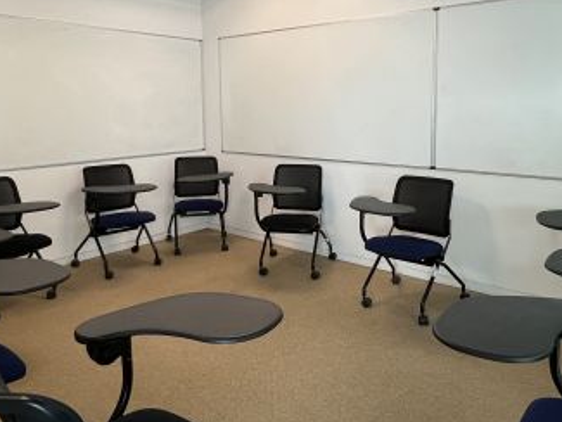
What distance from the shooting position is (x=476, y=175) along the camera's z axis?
3.77m

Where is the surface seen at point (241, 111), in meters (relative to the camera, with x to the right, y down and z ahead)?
(-0.42, -1.12, 5.39)

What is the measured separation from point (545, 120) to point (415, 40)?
1208 millimetres

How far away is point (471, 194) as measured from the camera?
3827 mm

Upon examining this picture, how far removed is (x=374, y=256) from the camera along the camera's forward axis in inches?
181

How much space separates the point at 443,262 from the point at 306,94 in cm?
209

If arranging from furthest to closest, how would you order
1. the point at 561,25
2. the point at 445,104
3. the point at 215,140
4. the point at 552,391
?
the point at 215,140
the point at 445,104
the point at 561,25
the point at 552,391

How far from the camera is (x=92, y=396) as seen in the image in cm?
276

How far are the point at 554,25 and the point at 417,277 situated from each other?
224 centimetres

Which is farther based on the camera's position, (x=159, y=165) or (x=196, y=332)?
(x=159, y=165)

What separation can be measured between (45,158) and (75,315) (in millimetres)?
1648

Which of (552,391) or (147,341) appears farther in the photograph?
(147,341)

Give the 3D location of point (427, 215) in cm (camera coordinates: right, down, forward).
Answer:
(117, 2, 382)

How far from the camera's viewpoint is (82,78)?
15.4 ft

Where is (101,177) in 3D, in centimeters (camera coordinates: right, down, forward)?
(-170, -35, 482)

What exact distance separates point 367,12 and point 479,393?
3.10 m

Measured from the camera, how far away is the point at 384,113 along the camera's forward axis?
420cm

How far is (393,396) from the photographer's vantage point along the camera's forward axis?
8.71 feet

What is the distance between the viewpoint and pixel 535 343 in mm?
1521

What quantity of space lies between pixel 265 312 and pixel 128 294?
104 inches

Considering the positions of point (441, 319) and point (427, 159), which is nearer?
point (441, 319)

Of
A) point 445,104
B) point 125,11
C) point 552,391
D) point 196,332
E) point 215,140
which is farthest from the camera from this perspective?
point 215,140

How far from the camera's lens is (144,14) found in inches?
199
